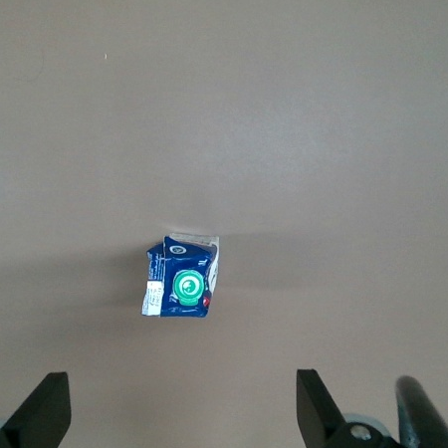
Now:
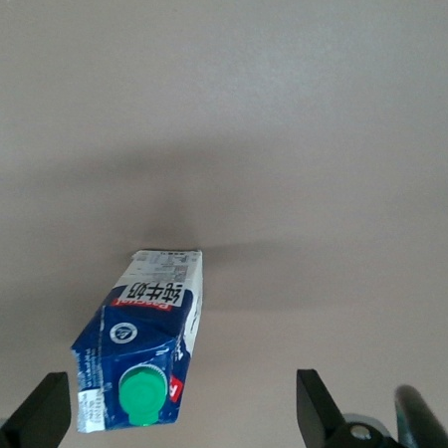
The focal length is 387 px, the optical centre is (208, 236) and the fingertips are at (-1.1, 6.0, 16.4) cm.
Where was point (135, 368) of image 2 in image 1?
[185, 270]
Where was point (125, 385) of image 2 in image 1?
[178, 279]
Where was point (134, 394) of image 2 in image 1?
[184, 285]
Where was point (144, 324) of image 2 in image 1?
[191, 247]
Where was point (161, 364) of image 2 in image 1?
[201, 271]
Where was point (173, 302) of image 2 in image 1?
[206, 244]
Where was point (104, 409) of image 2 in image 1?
[162, 295]
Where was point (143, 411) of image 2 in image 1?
[189, 296]
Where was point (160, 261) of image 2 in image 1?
[190, 237]
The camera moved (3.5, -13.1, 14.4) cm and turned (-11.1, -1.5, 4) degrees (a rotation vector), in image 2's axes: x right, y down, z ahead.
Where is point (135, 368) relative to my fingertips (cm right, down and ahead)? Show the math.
In image 1: (185, 270)
Lens distortion: small
Without the rotation = (185, 270) rotated by (11.1, 1.5, -4) degrees = (195, 196)
Shift in y = 196 - 368 = -172 px
Pixels from centre = 196 - 236 = -40 px
Depth = (focal length · move down - pixels from centre · move ahead) / shift = (387 · (-13.1) - (-40) · 14.4) / (-172) = (-5069.7 - (-576)) / (-172) = -4493.7 / (-172) = 26.1 cm
Right of the camera = (x - centre x) · depth / focal length = (135 - 208) · 26.1 / 387 = -4.9 cm
Down from the camera = (y - centre y) · depth / focal length = (368 - 236) · 26.1 / 387 = 8.9 cm
Offset = (right, down, depth) - fingertips = (-4.9, 8.9, 26.1) - (-1.1, 6.0, 16.4) = (-3.8, 2.9, 9.7) cm
Between the fingers? no
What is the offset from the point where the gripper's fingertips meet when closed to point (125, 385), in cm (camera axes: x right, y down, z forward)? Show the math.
In image 1: (178, 279)
Lens distortion: small
Without the rotation = (178, 279) rotated by (11.1, 1.5, -4) degrees = (189, 205)
Shift in y = 205 - 385 = -180 px
Pixels from centre = 205 - 236 = -31 px
Depth = (focal length · move down - pixels from centre · move ahead) / shift = (387 · (-13.1) - (-31) · 14.4) / (-180) = (-5069.7 - (-446.4)) / (-180) = -4623.3 / (-180) = 25.7 cm
Right of the camera = (x - centre x) · depth / focal length = (125 - 208) · 25.7 / 387 = -5.5 cm
Down from the camera = (y - centre y) · depth / focal length = (385 - 236) · 25.7 / 387 = 9.9 cm
Offset = (right, down, depth) - fingertips = (-5.5, 9.9, 25.7) - (-1.1, 6.0, 16.4) = (-4.4, 3.9, 9.3) cm
Between the fingers? no
